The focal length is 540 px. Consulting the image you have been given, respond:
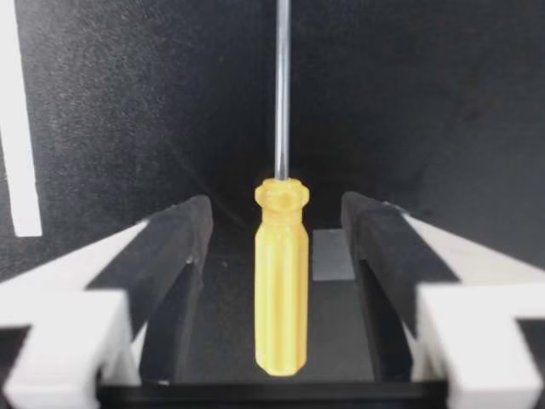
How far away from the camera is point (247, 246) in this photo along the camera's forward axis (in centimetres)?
17.8

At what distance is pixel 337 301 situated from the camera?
0.609ft

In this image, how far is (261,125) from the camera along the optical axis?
0.544 ft

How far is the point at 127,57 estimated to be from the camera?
0.16 meters

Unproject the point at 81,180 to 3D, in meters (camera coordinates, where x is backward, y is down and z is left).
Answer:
(-0.169, -0.010, 0.059)

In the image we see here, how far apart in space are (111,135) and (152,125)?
13mm

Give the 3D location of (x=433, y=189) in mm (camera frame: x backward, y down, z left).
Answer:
(-174, -7, -53)

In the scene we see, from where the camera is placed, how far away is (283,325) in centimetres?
15.9

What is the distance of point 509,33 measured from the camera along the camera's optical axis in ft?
0.53

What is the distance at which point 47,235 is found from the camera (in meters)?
0.17

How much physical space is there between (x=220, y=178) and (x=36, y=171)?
0.06 meters

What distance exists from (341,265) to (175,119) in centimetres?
7.2

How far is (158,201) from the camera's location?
17.2cm

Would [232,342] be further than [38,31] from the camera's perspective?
Yes

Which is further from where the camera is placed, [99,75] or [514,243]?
[514,243]

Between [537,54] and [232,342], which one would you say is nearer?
[537,54]

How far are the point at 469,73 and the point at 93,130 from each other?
11.5 cm

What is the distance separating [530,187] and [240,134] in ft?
0.31

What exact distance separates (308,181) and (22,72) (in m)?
0.09

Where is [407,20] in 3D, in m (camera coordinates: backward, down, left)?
(-0.159, -0.057, -0.040)

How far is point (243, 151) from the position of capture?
16.8 cm
